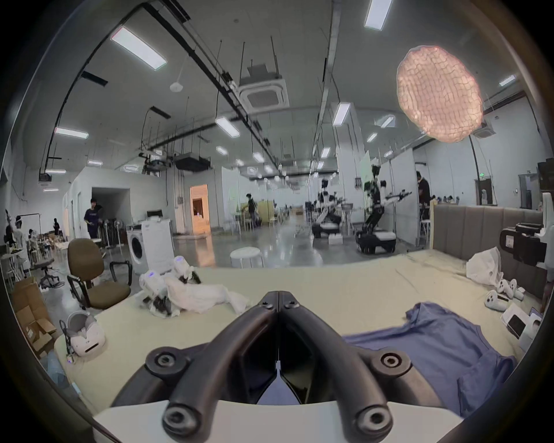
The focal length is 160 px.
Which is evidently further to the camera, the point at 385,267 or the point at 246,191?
the point at 246,191

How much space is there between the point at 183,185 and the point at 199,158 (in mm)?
1682

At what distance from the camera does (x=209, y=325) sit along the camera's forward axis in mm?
478

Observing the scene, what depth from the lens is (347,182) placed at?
5.47 m

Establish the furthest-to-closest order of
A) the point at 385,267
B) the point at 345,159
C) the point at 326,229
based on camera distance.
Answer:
1. the point at 345,159
2. the point at 326,229
3. the point at 385,267

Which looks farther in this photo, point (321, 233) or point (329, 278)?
point (321, 233)

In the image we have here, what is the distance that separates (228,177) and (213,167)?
2.770ft

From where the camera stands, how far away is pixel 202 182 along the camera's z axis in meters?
6.82

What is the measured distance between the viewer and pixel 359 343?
0.34m

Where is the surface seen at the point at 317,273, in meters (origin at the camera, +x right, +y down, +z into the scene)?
(0.233, 0.298, 0.895)

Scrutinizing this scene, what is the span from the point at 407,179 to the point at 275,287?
3.05 m

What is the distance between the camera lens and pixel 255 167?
765.5 cm

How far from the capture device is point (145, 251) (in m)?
1.78

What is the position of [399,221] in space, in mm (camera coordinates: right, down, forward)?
(2564, -14, 2828)

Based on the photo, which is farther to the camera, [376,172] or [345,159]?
[345,159]

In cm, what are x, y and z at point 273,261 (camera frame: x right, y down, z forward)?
(-5.9, 68.9, 282.0)

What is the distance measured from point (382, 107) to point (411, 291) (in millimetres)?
7397

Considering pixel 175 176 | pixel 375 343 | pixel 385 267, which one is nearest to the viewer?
pixel 375 343

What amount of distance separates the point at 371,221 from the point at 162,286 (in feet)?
9.49

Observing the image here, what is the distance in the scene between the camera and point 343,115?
145.38 inches

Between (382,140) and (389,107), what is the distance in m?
1.73

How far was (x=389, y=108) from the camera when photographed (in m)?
4.54

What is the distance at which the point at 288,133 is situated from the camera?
6843mm
